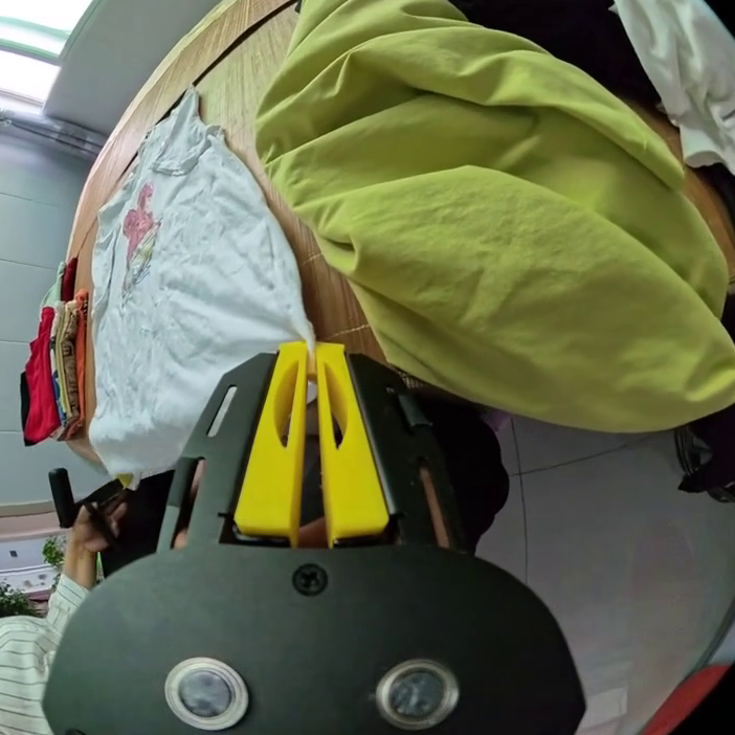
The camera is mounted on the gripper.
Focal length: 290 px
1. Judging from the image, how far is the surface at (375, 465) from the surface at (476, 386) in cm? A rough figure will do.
About 9 cm.
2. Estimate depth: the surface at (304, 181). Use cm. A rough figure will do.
About 16 cm.
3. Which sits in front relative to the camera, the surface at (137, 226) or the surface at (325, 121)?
The surface at (325, 121).
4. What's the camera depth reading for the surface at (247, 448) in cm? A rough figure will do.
About 7 cm.
